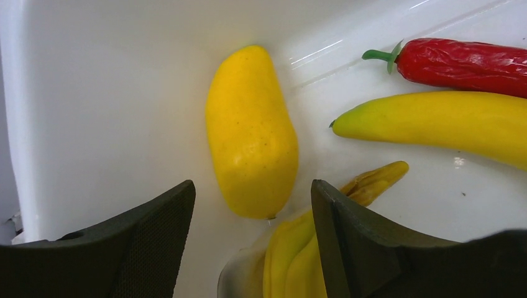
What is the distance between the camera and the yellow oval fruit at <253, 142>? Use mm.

168 mm

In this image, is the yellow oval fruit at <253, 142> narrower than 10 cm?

yes

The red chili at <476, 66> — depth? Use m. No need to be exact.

0.14 m

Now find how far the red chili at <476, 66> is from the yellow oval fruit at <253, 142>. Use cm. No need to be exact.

13 cm

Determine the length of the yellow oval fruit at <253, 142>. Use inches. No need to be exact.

4 in

